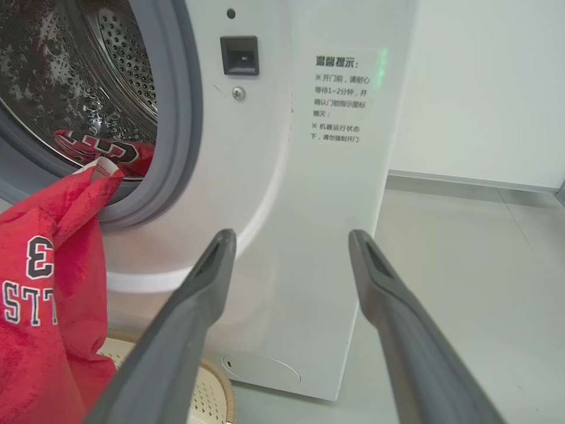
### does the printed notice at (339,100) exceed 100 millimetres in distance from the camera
Yes

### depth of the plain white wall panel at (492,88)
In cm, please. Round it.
63 centimetres

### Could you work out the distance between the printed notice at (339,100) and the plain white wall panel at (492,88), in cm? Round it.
69 centimetres

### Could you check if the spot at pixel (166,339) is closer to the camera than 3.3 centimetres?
No

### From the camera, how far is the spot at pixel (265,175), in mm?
206 millimetres

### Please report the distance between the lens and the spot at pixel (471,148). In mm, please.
732 millimetres

